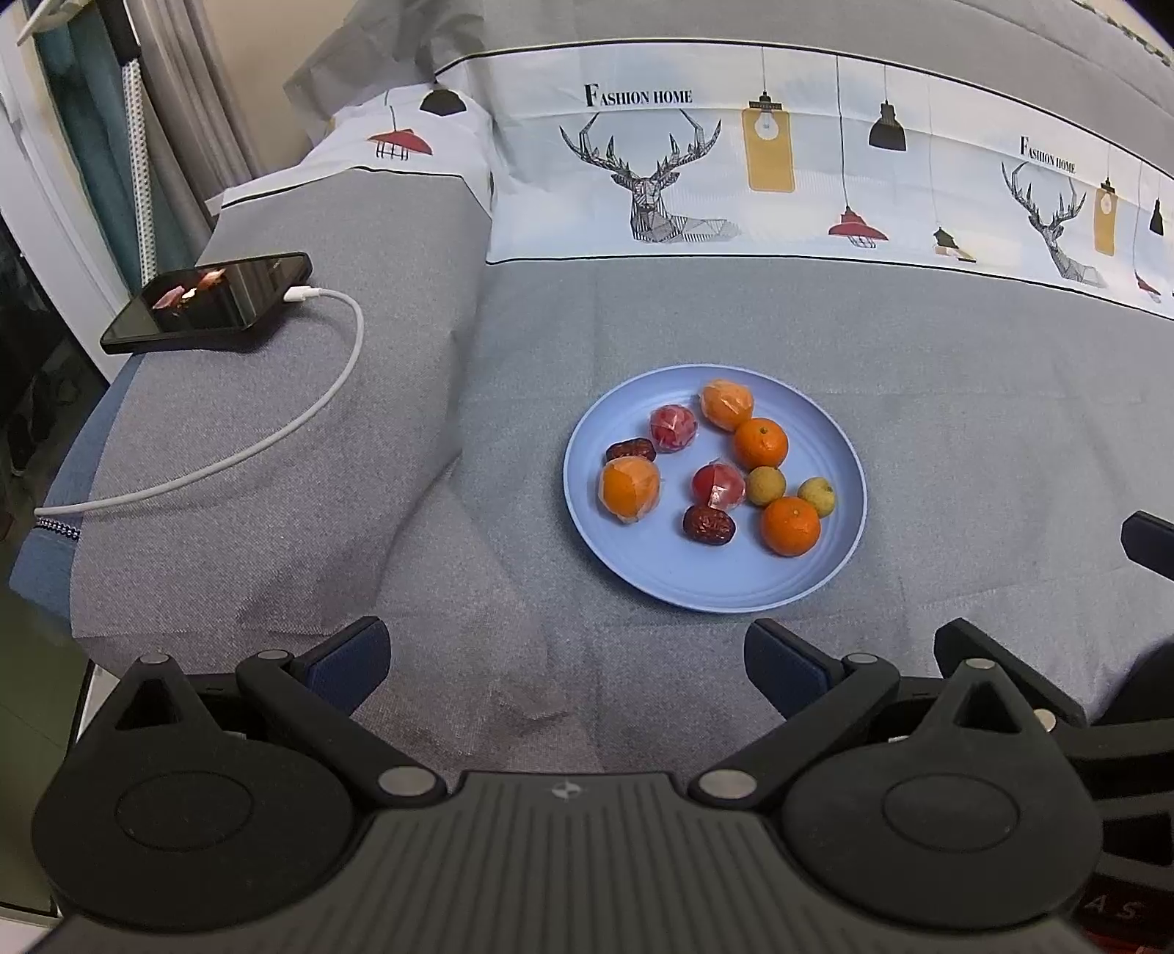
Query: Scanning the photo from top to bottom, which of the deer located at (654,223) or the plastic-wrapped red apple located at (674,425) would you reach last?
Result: the plastic-wrapped red apple
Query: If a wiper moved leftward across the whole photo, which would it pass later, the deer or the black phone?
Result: the black phone
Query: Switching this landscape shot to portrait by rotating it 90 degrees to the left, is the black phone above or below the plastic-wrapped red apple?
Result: below
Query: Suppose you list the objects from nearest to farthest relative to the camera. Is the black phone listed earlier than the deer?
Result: yes
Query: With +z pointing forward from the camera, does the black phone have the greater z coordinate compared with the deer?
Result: no
